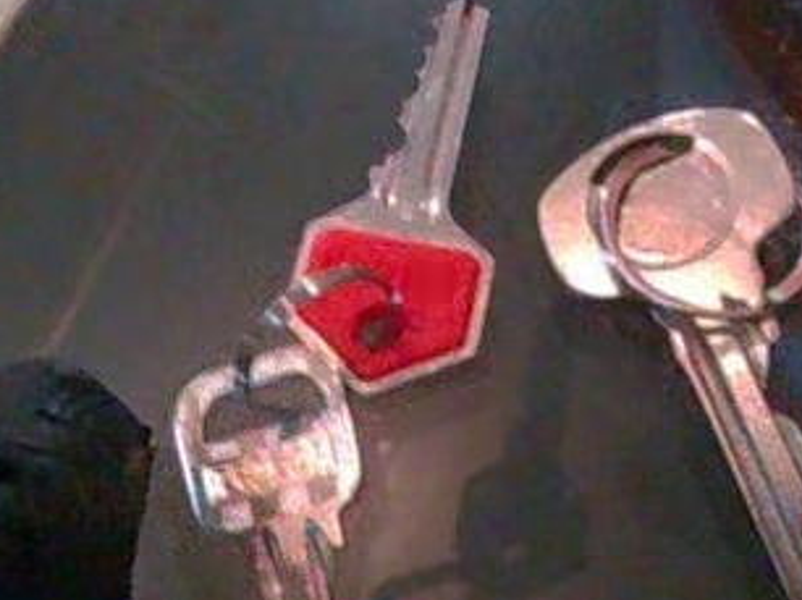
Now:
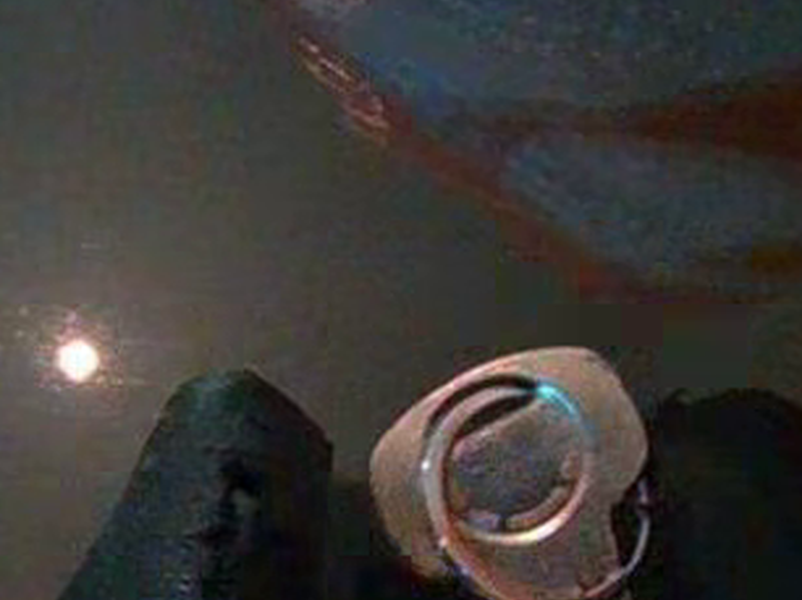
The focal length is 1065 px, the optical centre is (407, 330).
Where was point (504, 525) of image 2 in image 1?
moved
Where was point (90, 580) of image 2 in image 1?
on the gripper
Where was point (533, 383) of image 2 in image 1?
moved
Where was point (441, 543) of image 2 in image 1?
moved
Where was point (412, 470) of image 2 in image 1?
moved
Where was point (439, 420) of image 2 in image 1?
moved
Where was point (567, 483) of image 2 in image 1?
moved
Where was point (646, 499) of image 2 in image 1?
on the gripper
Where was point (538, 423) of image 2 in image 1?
moved
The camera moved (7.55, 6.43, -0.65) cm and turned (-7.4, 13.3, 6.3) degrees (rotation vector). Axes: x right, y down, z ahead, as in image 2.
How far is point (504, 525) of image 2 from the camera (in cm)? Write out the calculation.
In image 1: it moved, so can't triangulate
Depth ≈ 8.9 cm
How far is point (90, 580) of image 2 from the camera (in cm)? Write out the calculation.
In image 1: it moves with the camera, so can't triangulate
Depth ≈ 7.1 cm
